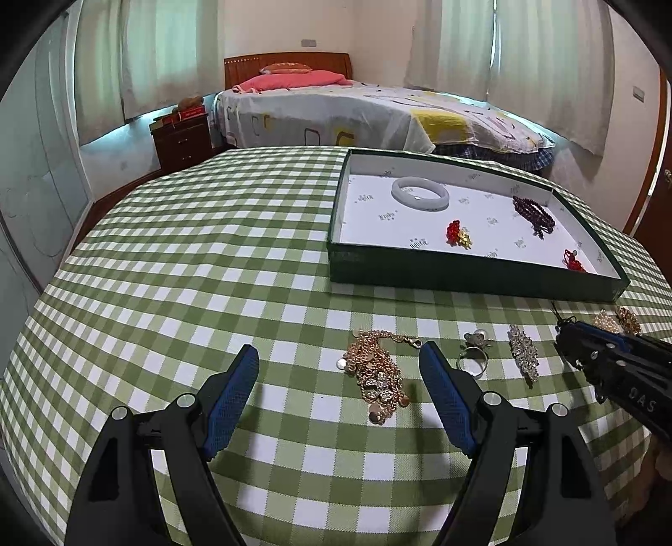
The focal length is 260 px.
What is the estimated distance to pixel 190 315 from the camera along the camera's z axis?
15.9cm

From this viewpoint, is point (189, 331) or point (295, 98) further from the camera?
point (295, 98)

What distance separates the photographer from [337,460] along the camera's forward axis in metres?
0.10

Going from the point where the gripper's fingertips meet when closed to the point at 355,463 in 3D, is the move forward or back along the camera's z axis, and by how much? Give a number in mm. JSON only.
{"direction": "back", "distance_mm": 31}

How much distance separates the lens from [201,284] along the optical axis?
18.0cm

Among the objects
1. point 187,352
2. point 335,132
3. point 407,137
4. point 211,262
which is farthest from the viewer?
point 335,132

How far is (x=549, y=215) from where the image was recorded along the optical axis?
25.8cm

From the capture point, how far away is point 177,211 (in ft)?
0.88

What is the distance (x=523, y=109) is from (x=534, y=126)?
129 mm

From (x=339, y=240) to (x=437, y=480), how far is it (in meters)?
0.19

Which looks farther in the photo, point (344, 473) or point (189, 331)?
point (189, 331)

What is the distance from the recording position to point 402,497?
85mm

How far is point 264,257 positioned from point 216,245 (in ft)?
0.17

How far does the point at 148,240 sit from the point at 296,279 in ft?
0.62

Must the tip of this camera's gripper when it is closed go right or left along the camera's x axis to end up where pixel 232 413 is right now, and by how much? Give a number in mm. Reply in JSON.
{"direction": "left", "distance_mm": 38}

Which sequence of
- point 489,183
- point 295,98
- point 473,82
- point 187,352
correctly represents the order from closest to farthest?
point 187,352, point 489,183, point 295,98, point 473,82

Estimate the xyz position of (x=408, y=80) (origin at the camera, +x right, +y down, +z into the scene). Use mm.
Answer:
(582, -1716, 1652)

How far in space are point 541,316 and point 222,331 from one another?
237 mm

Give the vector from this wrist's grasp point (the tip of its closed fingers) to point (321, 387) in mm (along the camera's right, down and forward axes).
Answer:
(-10, 22, -2)

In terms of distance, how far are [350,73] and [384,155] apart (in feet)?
9.15

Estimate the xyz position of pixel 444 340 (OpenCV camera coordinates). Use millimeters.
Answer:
(66, 37, 149)

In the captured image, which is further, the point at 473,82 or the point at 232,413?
the point at 473,82

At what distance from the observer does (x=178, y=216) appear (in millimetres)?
258

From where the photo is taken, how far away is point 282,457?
0.329ft

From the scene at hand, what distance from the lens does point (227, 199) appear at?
278 mm

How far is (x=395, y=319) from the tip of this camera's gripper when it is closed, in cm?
4.8

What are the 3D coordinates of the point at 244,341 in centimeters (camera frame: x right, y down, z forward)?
(-5.8, 3.7, 14.7)
